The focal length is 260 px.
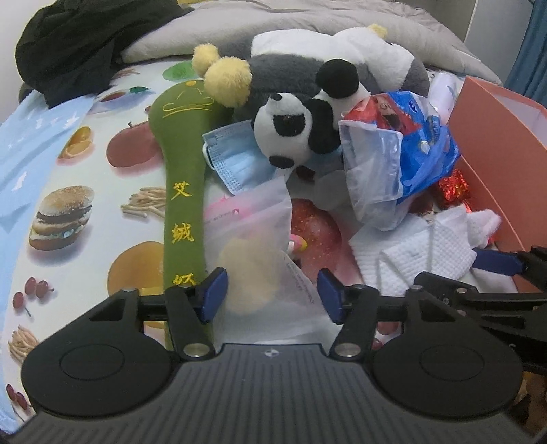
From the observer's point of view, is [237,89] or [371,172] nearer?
[371,172]

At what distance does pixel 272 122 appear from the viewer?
0.591ft

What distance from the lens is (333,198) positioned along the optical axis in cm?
21.1

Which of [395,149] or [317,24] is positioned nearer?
[395,149]

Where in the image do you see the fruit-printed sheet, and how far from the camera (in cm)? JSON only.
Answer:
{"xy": [85, 212], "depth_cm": 21.6}

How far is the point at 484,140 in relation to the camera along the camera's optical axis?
20.3 centimetres

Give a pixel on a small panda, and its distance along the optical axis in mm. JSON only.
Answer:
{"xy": [297, 129], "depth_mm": 181}

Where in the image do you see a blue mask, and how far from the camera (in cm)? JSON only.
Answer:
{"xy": [232, 153], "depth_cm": 23.6}

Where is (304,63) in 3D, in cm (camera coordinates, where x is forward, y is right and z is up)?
(20.8, 3.0, 14.1)

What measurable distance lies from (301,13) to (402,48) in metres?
0.353

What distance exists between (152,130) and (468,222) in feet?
1.061

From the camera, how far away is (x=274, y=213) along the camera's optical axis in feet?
0.560

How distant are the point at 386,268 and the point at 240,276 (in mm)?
109

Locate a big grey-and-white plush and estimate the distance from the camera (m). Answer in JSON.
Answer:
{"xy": [307, 57], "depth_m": 0.212}

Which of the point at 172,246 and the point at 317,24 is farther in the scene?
the point at 317,24

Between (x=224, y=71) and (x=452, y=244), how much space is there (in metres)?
0.239

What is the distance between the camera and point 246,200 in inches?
7.33

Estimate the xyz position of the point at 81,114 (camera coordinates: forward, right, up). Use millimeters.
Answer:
(333, -341, 177)

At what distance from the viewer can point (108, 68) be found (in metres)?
0.357

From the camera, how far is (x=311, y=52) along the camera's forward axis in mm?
218

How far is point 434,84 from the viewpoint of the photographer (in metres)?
0.334

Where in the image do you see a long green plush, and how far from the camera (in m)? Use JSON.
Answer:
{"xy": [186, 170], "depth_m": 0.205}

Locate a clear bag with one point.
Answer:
(259,252)
